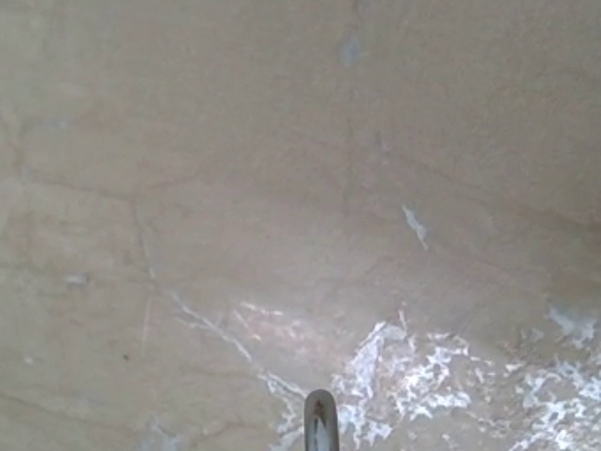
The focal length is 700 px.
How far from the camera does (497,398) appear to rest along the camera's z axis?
162 mm

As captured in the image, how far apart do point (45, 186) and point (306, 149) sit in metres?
0.091

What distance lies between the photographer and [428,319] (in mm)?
167

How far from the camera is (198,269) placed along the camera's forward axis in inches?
7.69

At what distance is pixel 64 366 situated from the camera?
8.79 inches

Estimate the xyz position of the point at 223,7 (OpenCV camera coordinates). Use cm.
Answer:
(-2.0, -5.6, 18.2)

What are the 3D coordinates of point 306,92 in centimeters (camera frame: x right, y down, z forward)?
(0.2, -3.3, 17.4)

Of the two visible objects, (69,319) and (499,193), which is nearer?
(499,193)

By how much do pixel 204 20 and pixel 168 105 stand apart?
0.025 meters

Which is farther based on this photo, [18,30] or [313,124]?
[18,30]

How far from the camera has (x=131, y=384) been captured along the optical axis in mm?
212

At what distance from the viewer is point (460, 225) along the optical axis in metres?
0.161

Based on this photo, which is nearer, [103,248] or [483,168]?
[483,168]

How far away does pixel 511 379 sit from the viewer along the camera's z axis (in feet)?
0.523

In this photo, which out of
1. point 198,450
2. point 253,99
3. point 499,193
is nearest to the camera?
point 499,193

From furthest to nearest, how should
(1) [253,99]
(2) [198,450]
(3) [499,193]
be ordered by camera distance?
(2) [198,450] → (1) [253,99] → (3) [499,193]

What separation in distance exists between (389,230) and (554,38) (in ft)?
0.186

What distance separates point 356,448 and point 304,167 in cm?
7.4

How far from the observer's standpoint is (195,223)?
0.194 m

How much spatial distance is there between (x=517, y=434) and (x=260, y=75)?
4.26 inches

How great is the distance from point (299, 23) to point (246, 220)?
2.05 inches

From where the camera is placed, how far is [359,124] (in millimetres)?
169

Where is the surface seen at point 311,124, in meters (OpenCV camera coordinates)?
(0.003, -0.025, 0.175)
